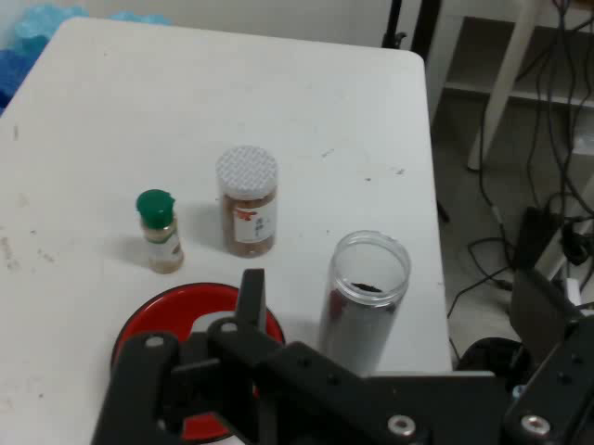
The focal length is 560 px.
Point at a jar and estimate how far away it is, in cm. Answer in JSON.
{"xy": [246, 169], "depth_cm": 57.4}
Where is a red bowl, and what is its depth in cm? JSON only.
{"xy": [174, 311], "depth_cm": 54.7}
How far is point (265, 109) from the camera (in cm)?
81.5
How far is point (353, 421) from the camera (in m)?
0.095
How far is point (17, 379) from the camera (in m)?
0.544
